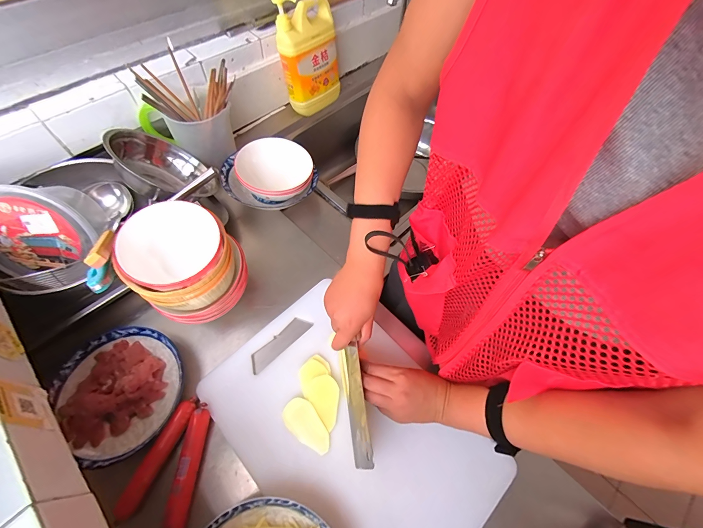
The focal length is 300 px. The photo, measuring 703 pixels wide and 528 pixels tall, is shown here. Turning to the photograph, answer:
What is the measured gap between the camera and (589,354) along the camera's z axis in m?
0.245

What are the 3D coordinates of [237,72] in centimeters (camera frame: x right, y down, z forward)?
(-26.1, -44.1, 70.0)

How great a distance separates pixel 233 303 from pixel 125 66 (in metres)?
0.528

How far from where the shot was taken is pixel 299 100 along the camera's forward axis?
0.780 m

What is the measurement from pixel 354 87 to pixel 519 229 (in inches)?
33.01

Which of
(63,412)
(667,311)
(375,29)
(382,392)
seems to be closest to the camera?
(667,311)

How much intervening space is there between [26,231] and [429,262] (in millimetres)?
604

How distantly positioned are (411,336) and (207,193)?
0.467 meters

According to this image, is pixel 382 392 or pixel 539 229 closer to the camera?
pixel 539 229

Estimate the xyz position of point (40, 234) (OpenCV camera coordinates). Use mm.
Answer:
(-473, -44, 463)

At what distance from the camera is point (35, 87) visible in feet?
1.758

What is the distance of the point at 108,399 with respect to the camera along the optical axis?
1.546ft

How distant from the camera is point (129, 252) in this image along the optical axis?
0.430m

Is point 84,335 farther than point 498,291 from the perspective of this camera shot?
Yes

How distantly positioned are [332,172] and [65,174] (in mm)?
642

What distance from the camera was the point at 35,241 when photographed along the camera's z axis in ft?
1.534

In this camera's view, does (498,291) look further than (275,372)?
No

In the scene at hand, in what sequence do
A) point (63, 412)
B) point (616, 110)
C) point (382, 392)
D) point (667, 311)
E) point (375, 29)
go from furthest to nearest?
point (375, 29), point (63, 412), point (382, 392), point (667, 311), point (616, 110)

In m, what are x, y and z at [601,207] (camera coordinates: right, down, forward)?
(0.170, -0.038, 0.207)

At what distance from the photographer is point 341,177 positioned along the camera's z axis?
0.990m

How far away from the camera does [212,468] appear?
0.450 meters

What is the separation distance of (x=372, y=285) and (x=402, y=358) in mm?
210

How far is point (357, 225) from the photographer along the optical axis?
429 millimetres
